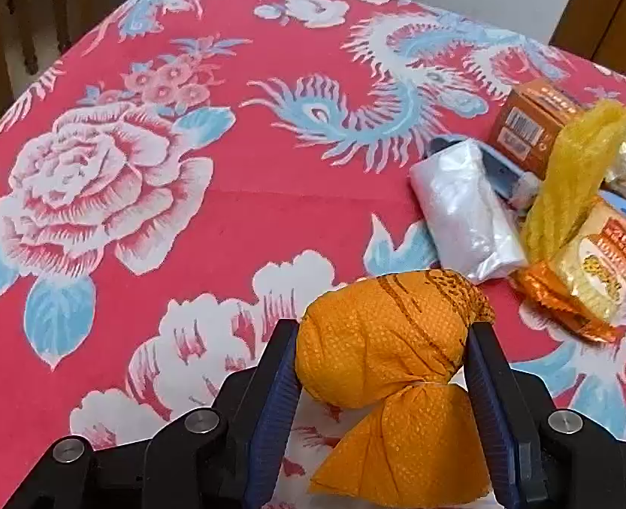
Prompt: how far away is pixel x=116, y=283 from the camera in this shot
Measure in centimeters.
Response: I'd estimate 17.5 cm.

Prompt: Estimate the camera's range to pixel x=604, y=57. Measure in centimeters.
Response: It's roughly 128.6 cm from the lens.

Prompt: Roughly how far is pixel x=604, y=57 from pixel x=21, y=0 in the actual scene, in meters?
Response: I'd say 1.909 m.

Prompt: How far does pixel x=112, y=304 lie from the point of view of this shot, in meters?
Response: 0.169 m from the camera.

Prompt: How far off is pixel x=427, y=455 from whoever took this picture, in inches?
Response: 4.0 in from the camera.

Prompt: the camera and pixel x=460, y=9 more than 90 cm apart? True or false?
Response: true

